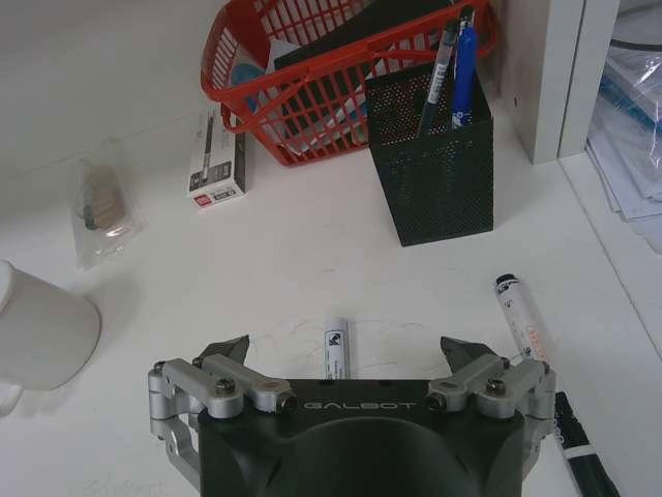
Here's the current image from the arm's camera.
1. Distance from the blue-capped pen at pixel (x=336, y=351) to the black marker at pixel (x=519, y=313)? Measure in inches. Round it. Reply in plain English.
The Euclidean distance from the black marker at pixel (x=519, y=313) to the blue-capped pen at pixel (x=336, y=351) measures 5 inches.
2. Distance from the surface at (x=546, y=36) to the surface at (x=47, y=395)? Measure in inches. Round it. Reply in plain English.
The Euclidean distance from the surface at (x=47, y=395) to the surface at (x=546, y=36) measures 19 inches.
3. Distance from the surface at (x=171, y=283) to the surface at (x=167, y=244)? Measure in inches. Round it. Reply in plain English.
The Euclidean distance from the surface at (x=167, y=244) to the surface at (x=171, y=283) measures 2 inches.
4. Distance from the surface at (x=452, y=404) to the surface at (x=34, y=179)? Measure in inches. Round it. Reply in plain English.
The Euclidean distance from the surface at (x=34, y=179) to the surface at (x=452, y=404) measures 27 inches.
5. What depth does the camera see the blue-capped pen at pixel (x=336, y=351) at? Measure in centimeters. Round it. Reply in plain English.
The depth of the blue-capped pen at pixel (x=336, y=351) is 28 centimeters.
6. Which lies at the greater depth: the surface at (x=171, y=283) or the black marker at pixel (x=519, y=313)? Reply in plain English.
Ranking the surface at (x=171, y=283) and the black marker at pixel (x=519, y=313) by depth, the farther comes out as the surface at (x=171, y=283).
